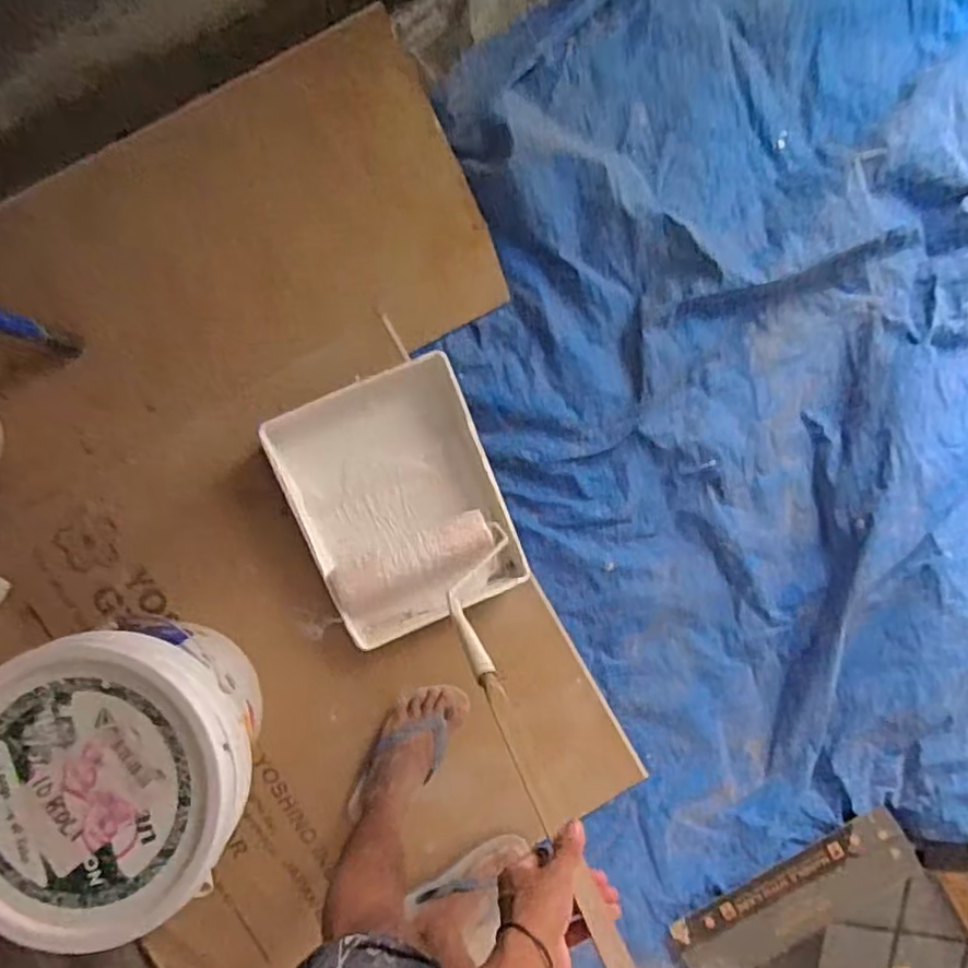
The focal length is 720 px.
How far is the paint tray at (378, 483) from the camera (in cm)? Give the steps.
Edge pixels: (346, 387), (447, 618)
Actual size ≈ 36.6 cm
Apparent size = √((447 − 346)² + (618 − 387)²) = 252 px
Distance from the camera = focal length × actual size / apparent size = 720 × 36.6 / 252 = 104.6 cm
